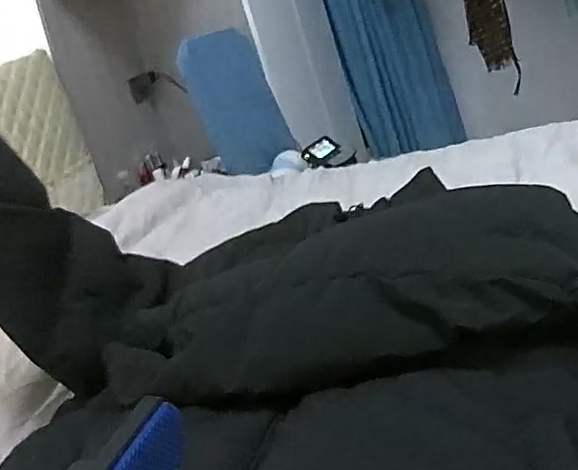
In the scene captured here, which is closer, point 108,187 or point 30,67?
point 30,67

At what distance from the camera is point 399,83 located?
2.162m

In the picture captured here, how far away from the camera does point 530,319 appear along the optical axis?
32.9 cm

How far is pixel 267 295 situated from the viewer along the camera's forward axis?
0.414 m

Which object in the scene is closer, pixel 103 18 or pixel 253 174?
pixel 253 174

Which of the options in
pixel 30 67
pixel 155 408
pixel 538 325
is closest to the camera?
pixel 155 408

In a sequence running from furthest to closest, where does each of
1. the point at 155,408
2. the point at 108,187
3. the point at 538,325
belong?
1. the point at 108,187
2. the point at 538,325
3. the point at 155,408

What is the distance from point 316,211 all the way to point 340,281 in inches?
12.64

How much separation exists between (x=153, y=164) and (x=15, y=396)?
1205mm

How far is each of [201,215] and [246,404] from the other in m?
0.667

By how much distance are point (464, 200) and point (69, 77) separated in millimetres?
1344

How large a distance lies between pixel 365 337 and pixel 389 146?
2024 millimetres

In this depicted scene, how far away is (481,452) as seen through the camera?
0.879 feet

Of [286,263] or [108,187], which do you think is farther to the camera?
[108,187]

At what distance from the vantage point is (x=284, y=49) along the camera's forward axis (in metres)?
1.694

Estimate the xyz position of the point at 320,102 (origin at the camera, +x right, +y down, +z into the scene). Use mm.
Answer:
(104, -485, 1910)

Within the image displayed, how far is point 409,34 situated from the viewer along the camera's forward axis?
2.093m

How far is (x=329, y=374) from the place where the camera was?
1.208 feet

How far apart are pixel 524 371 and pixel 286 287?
0.188m

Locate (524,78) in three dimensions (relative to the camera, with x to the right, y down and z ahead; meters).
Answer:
(1.011, -0.708, 2.109)

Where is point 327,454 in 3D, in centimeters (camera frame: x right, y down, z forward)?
(1.9, 13.1, 30.1)

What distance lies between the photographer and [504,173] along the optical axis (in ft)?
2.389

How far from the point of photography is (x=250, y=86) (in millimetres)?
1450
